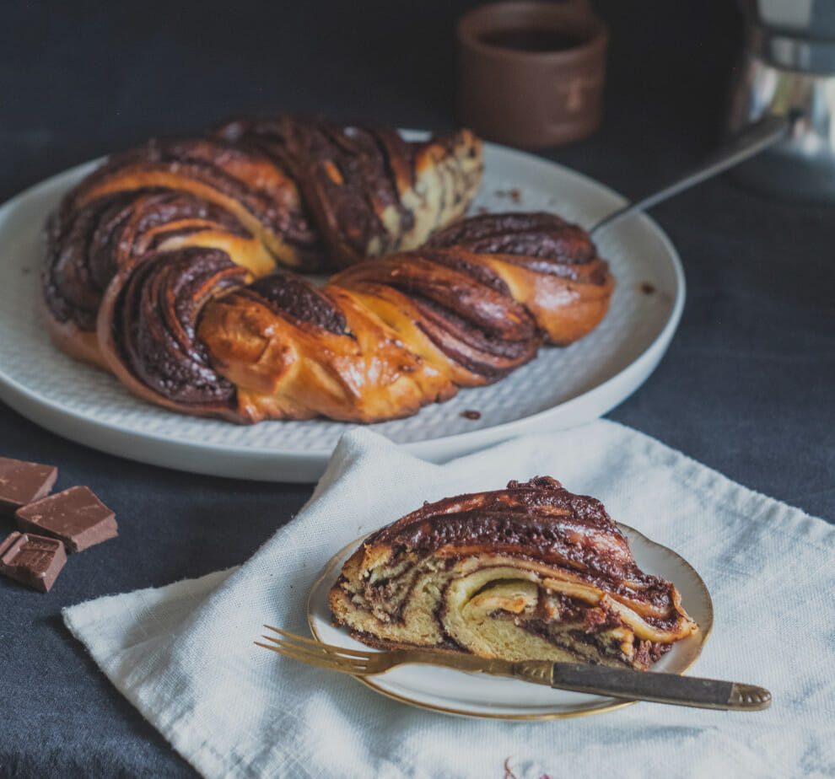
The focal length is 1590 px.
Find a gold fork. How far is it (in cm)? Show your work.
Position in the image: (529, 671)
Edge pixels: (255, 642), (769, 701)
Apparent size = √((769 − 255)² + (701 − 642)²) = 517 px
True size ≈ 15.1 cm
Depth = focal length × true size / apparent size = 1590 × 15.1 / 517 = 46.4 cm
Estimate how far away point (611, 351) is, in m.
0.709
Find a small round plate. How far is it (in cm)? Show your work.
Position in the image: (510, 690)
Edge pixels: (318, 639), (709, 629)
Apparent size = √((709 − 318)² + (639 − 629)²) = 391 px
True size ≈ 11.9 cm
Depth = focal length × true size / apparent size = 1590 × 11.9 / 391 = 48.4 cm
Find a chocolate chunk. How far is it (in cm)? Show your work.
Position in the image: (70, 518)
Edge pixels: (16, 513), (115, 523)
Apparent size = √((115 − 16)² + (523 − 513)²) = 100 px
True size ≈ 3.7 cm
Depth = focal length × true size / apparent size = 1590 × 3.7 / 100 = 58.8 cm
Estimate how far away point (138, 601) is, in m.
0.543
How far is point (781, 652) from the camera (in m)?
0.511
